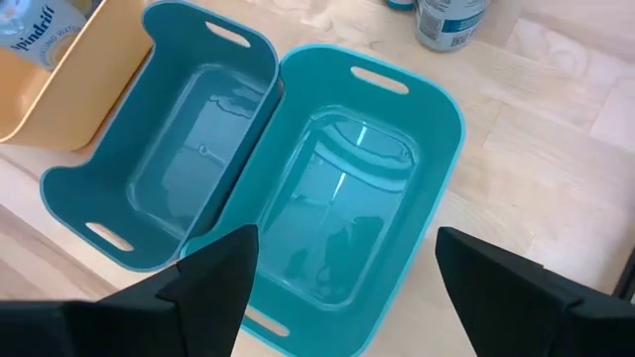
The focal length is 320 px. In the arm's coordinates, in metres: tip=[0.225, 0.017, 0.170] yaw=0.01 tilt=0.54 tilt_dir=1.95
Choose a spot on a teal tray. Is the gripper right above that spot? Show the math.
Teal tray: at (338, 191)
Spot straight below the gripper: (374, 230)
Error right in the image ≈ -0.031 m
Error up in the image ≈ 0.034 m
Image right, in the arm's axes = (cos(yaw), sin(yaw)) = (cos(0.01), sin(0.01)) = (1.000, 0.010)
Image up, in the arm's axes = (-sin(yaw), cos(yaw)) = (-0.010, 1.000)
Move = error right · image right + error up · image up = -0.031 · (1.000, 0.010) + 0.034 · (-0.010, 1.000) = (-0.031, 0.034) m
Target = tip + move = (0.225, 0.017) + (-0.031, 0.034) = (0.194, 0.051) m
Length of the move = √((-0.031)² + 0.034²) = 0.046 m
Lined up (within 0.02 m)? 0.046 ≥ 0.02, so no
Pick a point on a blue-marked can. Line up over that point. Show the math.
Blue-marked can: at (448, 18)
Spot straight below the gripper: (374, 230)
Error right in the image ≈ 0.065 m
Error up in the image ≈ 0.168 m
Image right, in the arm's axes = (cos(yaw), sin(yaw)) = (cos(0.01), sin(0.01)) = (1.000, 0.010)
Image up, in the arm's axes = (-sin(yaw), cos(yaw)) = (-0.010, 1.000)
Move = error right · image right + error up · image up = 0.065 · (1.000, 0.010) + 0.168 · (-0.010, 1.000) = (0.063, 0.169) m
Target = tip + move = (0.225, 0.017) + (0.063, 0.169) = (0.288, 0.186) m
Length of the move = √(0.063² + 0.169²) = 0.180 m
Lined up before moving (within 0.02 m)? 0.180 ≥ 0.02, so no
